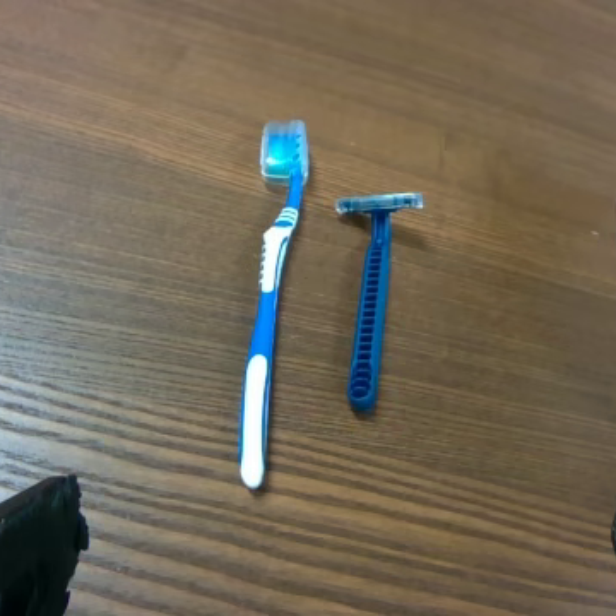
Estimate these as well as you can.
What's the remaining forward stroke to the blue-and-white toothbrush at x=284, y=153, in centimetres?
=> Approximately 21.7 cm
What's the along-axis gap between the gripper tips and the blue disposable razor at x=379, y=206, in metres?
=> Approximately 0.200 m
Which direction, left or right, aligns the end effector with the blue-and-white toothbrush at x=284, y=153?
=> Left
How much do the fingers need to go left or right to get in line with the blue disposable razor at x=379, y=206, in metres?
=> 0.013 m right
